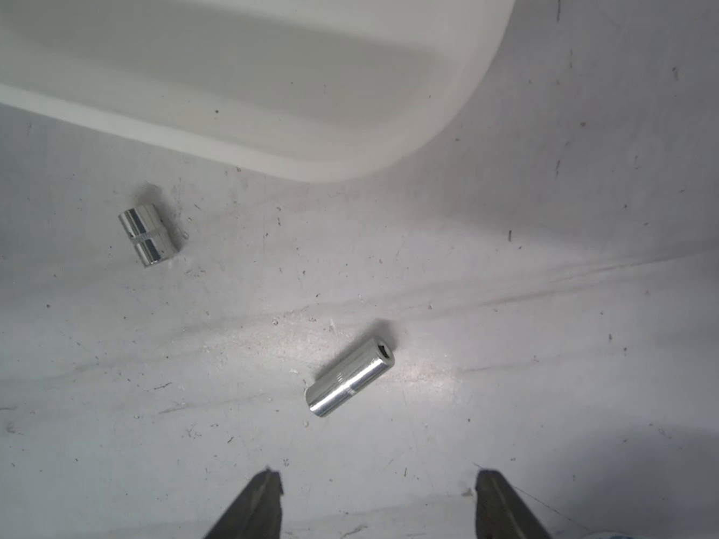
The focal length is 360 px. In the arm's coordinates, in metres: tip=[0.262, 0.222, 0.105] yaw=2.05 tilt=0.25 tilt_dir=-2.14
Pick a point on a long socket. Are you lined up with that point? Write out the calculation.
Long socket: pixel (350, 376)
Where the gripper would land: (405, 345)
Gap right in the image ≈ -0.026 m
Gap up in the image ≈ -0.013 m
Image right, in the arm's axes = (cos(yaw), sin(yaw)) = (cos(2.05), sin(2.05)) = (-0.461, 0.887)
Image up, in the arm's axes = (-sin(yaw), cos(yaw)) = (-0.887, -0.461)
Move = gap right × image right + gap up × image up = -0.026 × (-0.461, 0.887) + (-0.013) × (-0.887, -0.461) = (0.024, -0.017) m
Goal = tip + move = (0.262, 0.222) + (0.024, -0.017) = (0.286, 0.205) m
Length of the move = √(0.024² + (-0.017)²) = 0.029 m
Lined up (within 0.02 m)? 0.029 ≥ 0.02, so no
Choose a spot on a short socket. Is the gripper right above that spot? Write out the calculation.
Short socket: pixel (149, 236)
Where the gripper would land: (405, 345)
Gap right in the image ≈ -0.122 m
Gap up in the image ≈ 0.051 m
Image right, in the arm's axes = (cos(yaw), sin(yaw)) = (cos(2.05), sin(2.05)) = (-0.461, 0.887)
Image up, in the arm's axes = (-sin(yaw), cos(yaw)) = (-0.887, -0.461)
Move = gap right × image right + gap up × image up = -0.122 × (-0.461, 0.887) + 0.051 × (-0.887, -0.461) = (0.011, -0.132) m
Goal = tip + move = (0.262, 0.222) + (0.011, -0.132) = (0.273, 0.090) m
Length of the move = √(0.011² + (-0.132)²) = 0.132 m
Lined up (within 0.02 m)? 0.132 ≥ 0.02, so no
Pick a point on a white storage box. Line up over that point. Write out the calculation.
White storage box: pixel (267, 102)
Where the gripper would land: (405, 345)
Gap right in the image ≈ -0.063 m
Gap up in the image ≈ 0.107 m
Image right, in the arm's axes = (cos(yaw), sin(yaw)) = (cos(2.05), sin(2.05)) = (-0.461, 0.887)
Image up, in the arm's axes = (-sin(yaw), cos(yaw)) = (-0.887, -0.461)
Move = gap right × image right + gap up × image up = -0.063 × (-0.461, 0.887) + 0.107 × (-0.887, -0.461) = (-0.066, -0.105) m
Goal = tip + move = (0.262, 0.222) + (-0.066, -0.105) = (0.196, 0.117) m
Length of the move = √((-0.066)² + (-0.105)²) = 0.124 m
Lined up before the move (within 0.02 m)? 0.124 ≥ 0.02, so no
